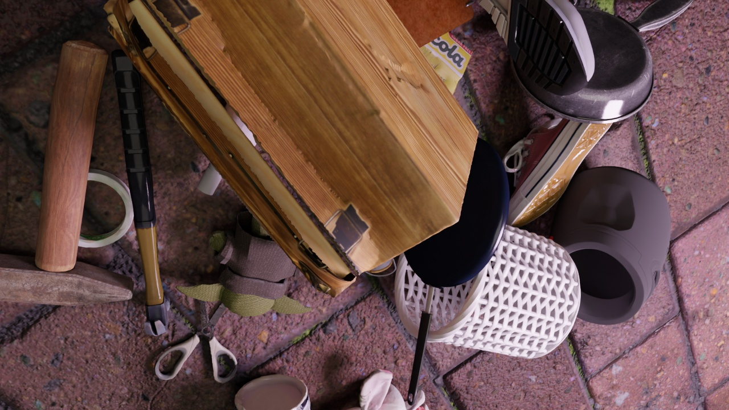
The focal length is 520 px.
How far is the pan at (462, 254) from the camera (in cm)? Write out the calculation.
Opposite edges: (481, 138), (408, 402)
True span across the view: about 35.2 cm
Apparent span = sqrt((481 - 408)^2 + (402 - 138)^2) = 274 px
Depth = focal length * true span / apparent span = 520 * 35.2 / 274 = 66.8 cm
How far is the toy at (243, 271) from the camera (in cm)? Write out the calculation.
Opposite edges: (217, 232), (290, 314)
True span across the view: about 14.3 cm
Apparent span = sqrt((290 - 217)^2 + (314 - 232)^2) = 110 px
Depth = focal length * true span / apparent span = 520 * 14.3 / 110 = 67.6 cm
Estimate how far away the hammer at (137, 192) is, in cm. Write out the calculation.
Opposite edges: (123, 52), (159, 335)
True span across the view: about 32.6 cm
Apparent span = sqrt((159 - 123)^2 + (335 - 52)^2) = 285 px
Depth = focal length * true span / apparent span = 520 * 32.6 / 285 = 59.5 cm
